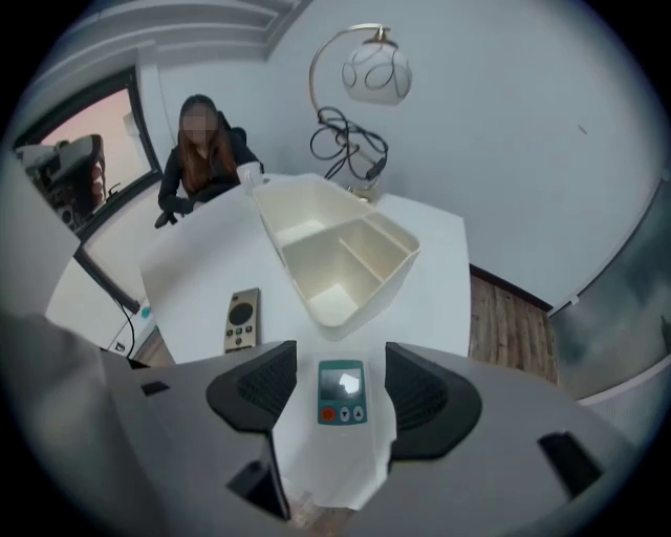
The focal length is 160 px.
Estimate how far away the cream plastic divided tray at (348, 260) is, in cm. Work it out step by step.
Physical span ≈ 12.2 cm
Edge pixels: (287, 268), (388, 218)
Apparent span = √((388 - 287)² + (268 - 218)²) = 113 px
Distance from the camera = focal length · physical span / apparent span = 160 · 12.2 / 113 = 17.3 cm
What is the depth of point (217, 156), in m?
0.620
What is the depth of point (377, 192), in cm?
39.5
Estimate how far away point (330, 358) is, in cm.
16.9
